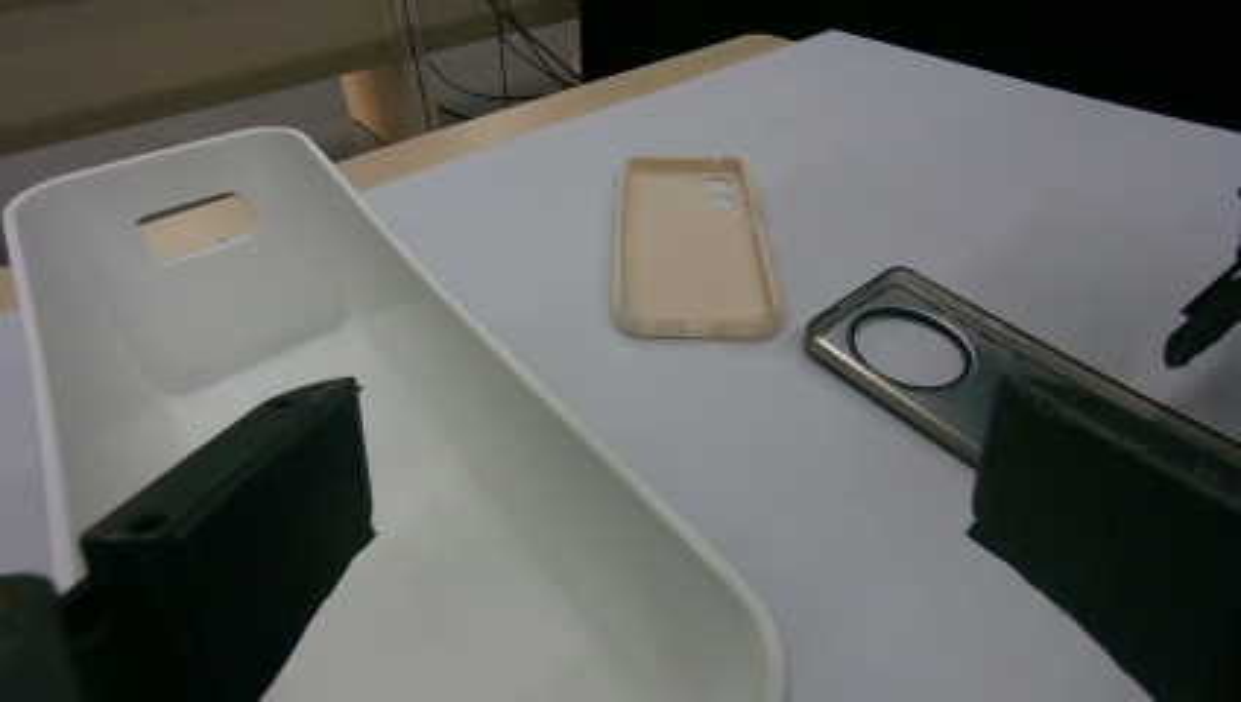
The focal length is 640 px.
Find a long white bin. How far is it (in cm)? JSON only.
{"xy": [537, 589], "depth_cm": 20.9}
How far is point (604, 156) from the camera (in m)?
0.45
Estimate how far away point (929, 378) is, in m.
0.28
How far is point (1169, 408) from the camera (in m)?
0.27
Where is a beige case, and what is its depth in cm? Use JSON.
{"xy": [692, 261], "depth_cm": 34.9}
